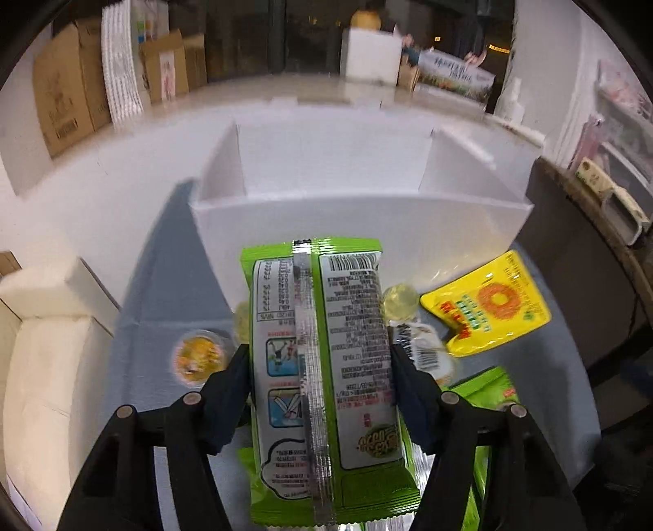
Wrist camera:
- What is the distance between the camera and the spot at (165, 314) in meters? Return JSON.
- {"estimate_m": 0.218}
- Locate any box with one point. Return JSON.
- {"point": [359, 212]}
